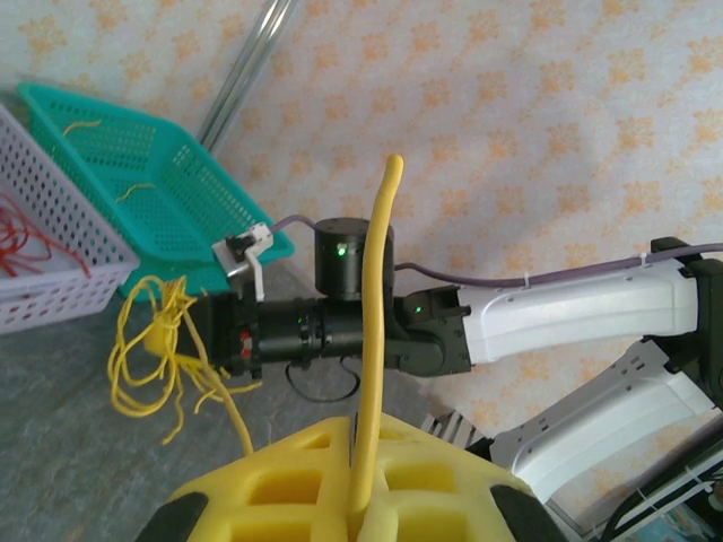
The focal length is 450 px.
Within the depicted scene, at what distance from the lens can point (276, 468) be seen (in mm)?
71

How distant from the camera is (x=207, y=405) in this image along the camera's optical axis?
48.4cm

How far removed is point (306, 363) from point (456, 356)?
0.129 meters

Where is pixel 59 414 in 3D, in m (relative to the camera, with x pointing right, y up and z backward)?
(-0.257, -0.124, -0.381)

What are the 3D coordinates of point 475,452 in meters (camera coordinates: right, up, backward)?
(0.130, -0.196, -0.482)

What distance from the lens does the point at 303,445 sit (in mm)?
76

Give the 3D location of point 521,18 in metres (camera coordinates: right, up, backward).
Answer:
(0.255, 0.391, -0.680)

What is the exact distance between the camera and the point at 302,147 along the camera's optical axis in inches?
33.88

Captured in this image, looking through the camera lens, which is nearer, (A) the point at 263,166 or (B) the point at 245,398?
(B) the point at 245,398

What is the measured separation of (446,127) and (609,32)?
26.2cm

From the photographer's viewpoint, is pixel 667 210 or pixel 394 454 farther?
pixel 667 210

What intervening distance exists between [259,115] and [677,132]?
0.710 meters

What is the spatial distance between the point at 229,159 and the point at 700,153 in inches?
32.13

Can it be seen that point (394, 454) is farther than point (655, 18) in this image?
No

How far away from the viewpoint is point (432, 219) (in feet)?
2.561

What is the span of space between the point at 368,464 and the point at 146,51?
0.813m

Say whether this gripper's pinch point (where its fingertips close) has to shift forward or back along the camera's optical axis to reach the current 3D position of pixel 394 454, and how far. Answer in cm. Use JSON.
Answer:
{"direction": "back", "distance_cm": 2.1}

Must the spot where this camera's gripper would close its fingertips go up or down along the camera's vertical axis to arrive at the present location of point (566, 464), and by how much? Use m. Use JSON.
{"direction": "down", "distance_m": 0.144}

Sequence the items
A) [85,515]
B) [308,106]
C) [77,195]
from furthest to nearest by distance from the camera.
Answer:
[308,106] → [77,195] → [85,515]

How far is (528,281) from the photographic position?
1.241 ft

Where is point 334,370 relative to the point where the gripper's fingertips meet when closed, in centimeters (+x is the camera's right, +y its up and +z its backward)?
(-3.3, -11.6, -58.6)

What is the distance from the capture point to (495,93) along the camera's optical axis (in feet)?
2.334

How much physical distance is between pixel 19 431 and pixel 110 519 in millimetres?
102

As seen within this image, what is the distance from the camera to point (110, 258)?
482mm

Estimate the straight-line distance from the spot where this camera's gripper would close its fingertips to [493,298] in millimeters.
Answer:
301

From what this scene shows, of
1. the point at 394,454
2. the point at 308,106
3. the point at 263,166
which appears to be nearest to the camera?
the point at 394,454

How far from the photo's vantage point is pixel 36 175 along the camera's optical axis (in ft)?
1.703
